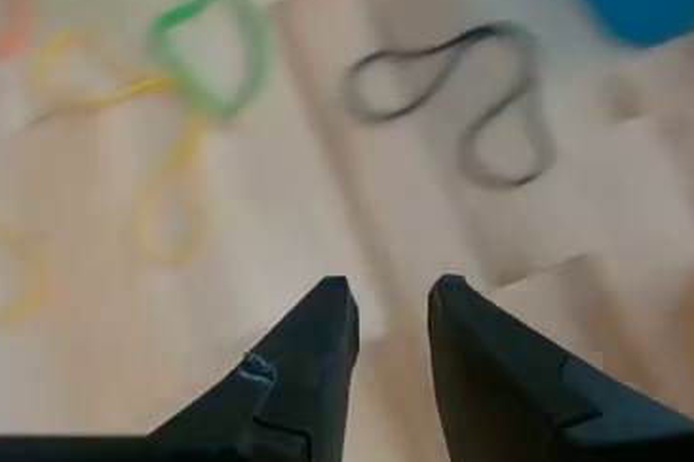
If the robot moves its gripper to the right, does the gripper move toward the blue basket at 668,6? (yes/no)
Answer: yes
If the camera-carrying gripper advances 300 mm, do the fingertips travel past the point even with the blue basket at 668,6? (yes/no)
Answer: yes
